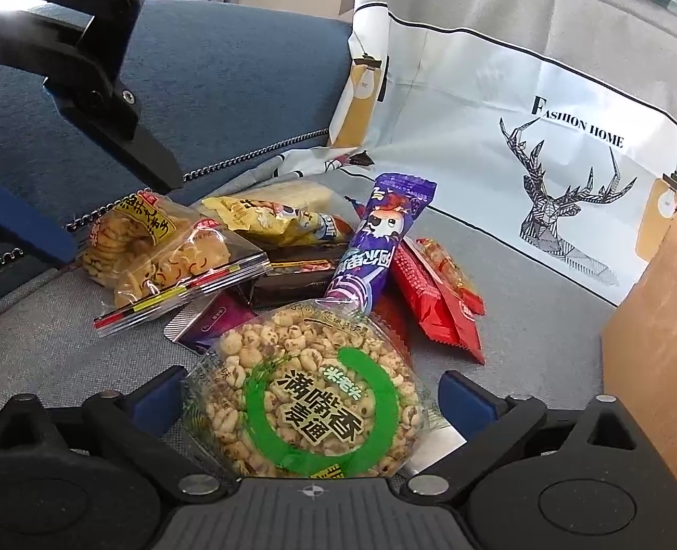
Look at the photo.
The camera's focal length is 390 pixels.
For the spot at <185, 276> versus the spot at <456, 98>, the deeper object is the spot at <456, 98>.
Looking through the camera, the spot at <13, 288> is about 6.5 inches away.
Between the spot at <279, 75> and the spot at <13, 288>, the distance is 10.7 inches.
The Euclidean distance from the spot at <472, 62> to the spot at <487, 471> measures 19.8 inches.
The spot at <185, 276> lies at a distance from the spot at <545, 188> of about 16.3 inches.
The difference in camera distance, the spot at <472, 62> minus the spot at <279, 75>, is 4.6 inches.
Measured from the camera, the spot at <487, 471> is 2.4 inches away.
